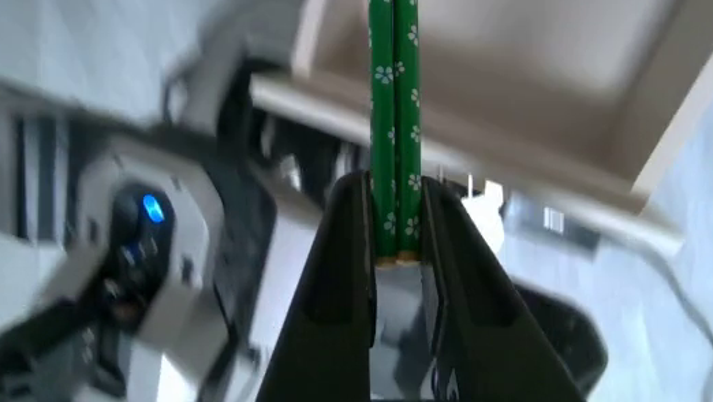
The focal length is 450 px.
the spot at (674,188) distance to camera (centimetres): 82.0
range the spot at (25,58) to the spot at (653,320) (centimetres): 158.7
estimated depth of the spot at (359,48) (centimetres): 52.3
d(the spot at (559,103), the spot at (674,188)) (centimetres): 49.9
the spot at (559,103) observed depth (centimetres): 49.2
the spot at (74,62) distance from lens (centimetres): 111.0
